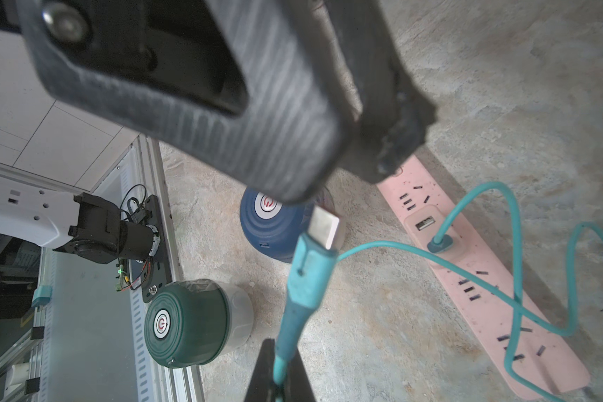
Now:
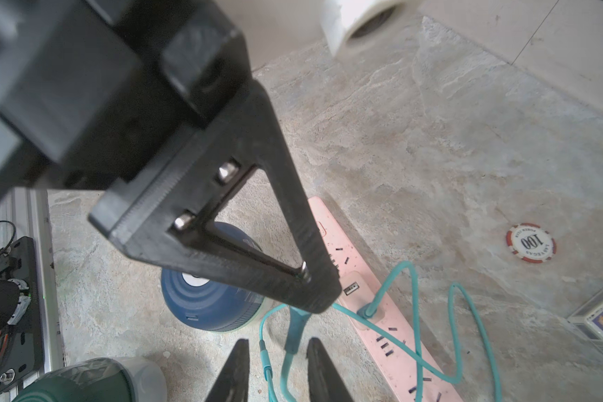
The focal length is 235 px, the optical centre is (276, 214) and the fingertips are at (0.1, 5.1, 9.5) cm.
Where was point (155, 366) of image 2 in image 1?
[243, 292]
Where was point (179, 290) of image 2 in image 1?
[254, 223]
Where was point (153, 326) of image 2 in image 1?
[241, 262]
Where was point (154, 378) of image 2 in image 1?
[243, 300]
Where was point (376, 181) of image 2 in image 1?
[477, 103]
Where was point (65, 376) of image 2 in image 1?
[182, 285]
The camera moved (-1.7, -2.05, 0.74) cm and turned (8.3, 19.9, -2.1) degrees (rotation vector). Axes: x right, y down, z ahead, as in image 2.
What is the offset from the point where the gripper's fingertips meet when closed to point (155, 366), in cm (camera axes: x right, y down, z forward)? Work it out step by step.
In image 1: (243, 292)
Lens distortion: small, but non-square pixels can throw off triangulation
Estimated depth ≈ 26.7 cm
Right of the camera ≈ -13.8 cm
Down from the camera ≈ 16.0 cm
From the fingertips = (right, down, depth) - fingertips = (-13.8, 16.0, 26.7) - (0.1, 5.1, 9.5) = (-13.9, 10.9, 17.2) cm
Between the fingers? no
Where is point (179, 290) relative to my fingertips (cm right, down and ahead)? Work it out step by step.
In image 1: (254, 223)
Lens distortion: small, but non-square pixels can throw off triangulation
Estimated depth ≈ 18.3 cm
Right of the camera ≈ -7.6 cm
Down from the camera ≈ 5.5 cm
From the fingertips = (right, down, depth) - fingertips = (-7.6, 5.5, 18.3) - (0.1, 5.1, 9.5) = (-7.7, 0.4, 8.8) cm
Between the fingers? no
